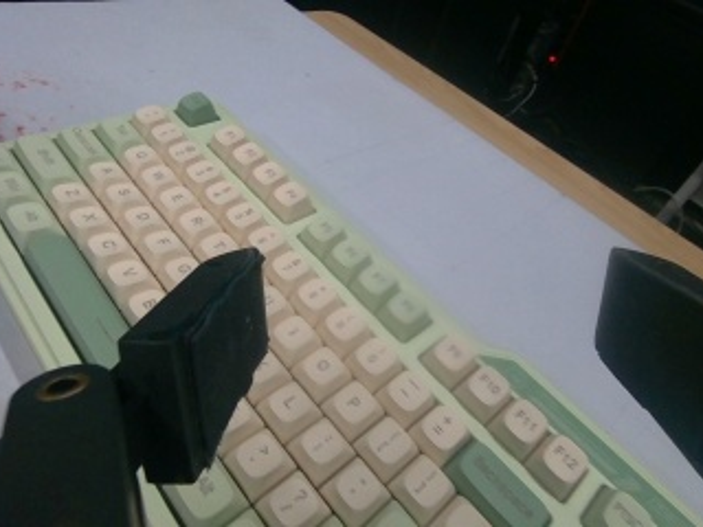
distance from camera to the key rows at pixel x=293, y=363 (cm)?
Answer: ~18.9 centimeters.
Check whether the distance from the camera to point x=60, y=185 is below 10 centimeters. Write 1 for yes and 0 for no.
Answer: 0
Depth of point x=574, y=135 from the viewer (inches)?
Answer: ~62.4 inches.
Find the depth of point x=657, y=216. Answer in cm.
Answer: ~142.3 centimeters.
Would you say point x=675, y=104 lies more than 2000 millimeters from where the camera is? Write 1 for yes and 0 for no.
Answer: 0
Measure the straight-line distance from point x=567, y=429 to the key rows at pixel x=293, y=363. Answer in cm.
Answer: ~11.3 centimeters.
